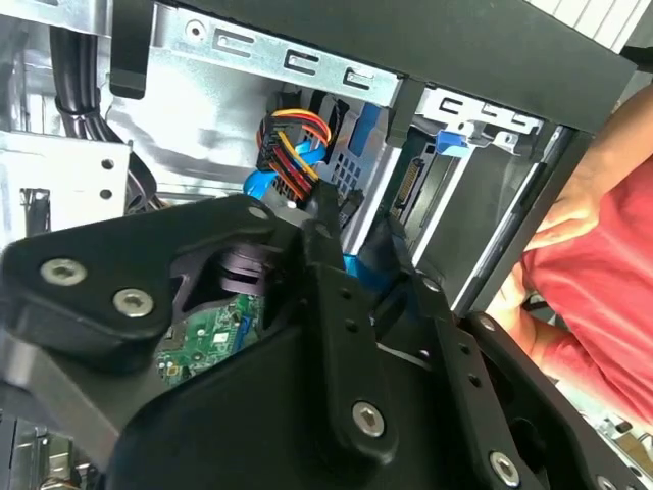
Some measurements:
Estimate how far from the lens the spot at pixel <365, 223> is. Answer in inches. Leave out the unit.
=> 8
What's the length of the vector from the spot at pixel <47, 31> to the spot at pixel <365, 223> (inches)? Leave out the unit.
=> 7
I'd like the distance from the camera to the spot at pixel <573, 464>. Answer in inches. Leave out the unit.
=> 3
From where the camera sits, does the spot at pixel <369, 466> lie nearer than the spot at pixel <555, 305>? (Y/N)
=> Y
